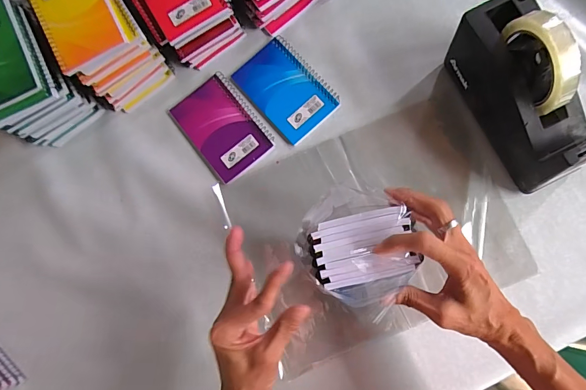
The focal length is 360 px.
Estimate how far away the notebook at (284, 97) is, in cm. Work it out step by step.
Edge pixels: (252, 55), (317, 126)
Real size ≈ 12.6 cm
Apparent size = √((317 − 252)² + (126 − 55)²) = 96 px
Distance = focal length × real size ÷ apparent size = 360 × 12.6 ÷ 96 = 47.2 cm
